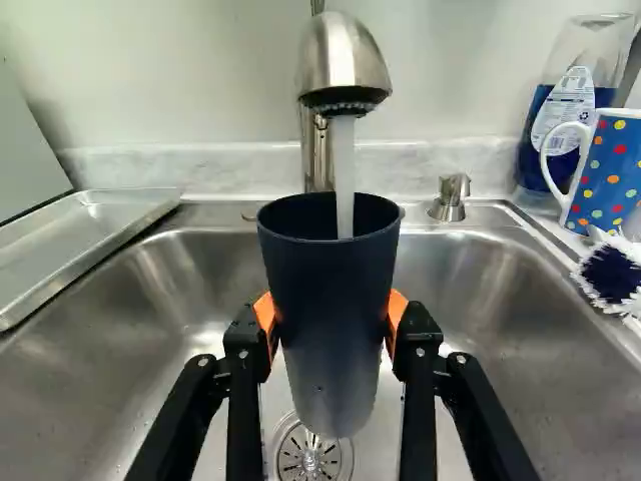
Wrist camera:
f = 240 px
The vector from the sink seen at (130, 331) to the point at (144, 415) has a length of 11.9 centimetres.
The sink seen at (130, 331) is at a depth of 32.4 centimetres.
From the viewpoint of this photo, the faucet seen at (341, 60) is 11.6 centimetres away.
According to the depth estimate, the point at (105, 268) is 29.6 centimetres from the camera.
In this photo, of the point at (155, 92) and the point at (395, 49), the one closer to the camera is the point at (395, 49).
